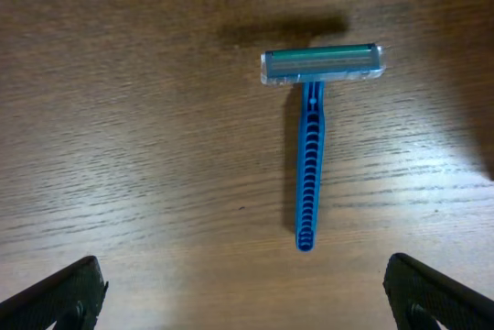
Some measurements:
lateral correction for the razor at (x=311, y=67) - right
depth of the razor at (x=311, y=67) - 4 inches
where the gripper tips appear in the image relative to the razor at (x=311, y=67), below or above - below
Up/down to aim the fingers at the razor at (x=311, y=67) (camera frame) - up
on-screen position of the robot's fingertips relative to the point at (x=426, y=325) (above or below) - above
